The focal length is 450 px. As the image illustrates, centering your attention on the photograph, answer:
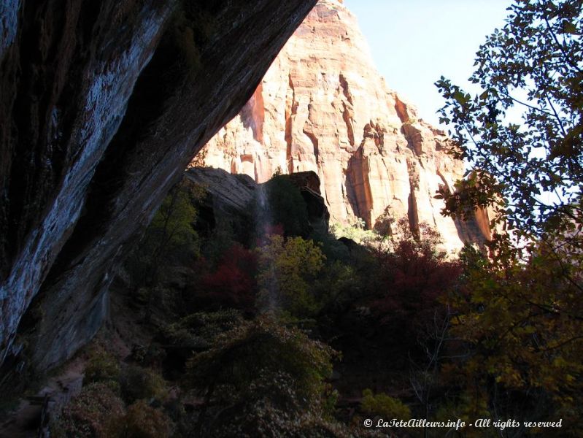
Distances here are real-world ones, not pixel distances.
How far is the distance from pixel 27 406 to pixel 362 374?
13245mm

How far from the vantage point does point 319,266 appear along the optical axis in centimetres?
2358

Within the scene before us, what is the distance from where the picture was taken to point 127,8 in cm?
367

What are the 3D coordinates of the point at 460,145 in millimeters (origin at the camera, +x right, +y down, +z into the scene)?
(2057, -891, 5516)

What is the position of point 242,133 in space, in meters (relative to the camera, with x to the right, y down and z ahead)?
(-7.13, -12.50, 66.19)

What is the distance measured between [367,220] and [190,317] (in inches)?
1929

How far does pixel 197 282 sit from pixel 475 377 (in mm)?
19127

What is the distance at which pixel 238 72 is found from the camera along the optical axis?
741 centimetres

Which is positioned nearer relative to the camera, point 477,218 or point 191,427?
point 191,427

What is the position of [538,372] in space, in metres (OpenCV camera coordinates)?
(2.50, 1.55, 4.59)

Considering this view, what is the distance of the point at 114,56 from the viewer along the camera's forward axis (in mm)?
3818

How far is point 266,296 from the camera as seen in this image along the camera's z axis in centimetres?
2075

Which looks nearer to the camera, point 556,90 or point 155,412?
point 556,90

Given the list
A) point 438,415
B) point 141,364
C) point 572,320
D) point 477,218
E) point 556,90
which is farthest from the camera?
point 477,218

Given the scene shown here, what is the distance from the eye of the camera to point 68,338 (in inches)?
451

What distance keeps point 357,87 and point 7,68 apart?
261 ft

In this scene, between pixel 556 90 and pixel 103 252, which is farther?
pixel 103 252

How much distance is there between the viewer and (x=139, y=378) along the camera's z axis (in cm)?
1269

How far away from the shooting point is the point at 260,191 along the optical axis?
3672cm

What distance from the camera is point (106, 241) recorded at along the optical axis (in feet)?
25.9

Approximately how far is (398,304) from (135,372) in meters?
10.8

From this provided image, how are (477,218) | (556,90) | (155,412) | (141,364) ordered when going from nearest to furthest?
1. (556,90)
2. (155,412)
3. (141,364)
4. (477,218)

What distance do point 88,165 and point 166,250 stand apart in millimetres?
19916
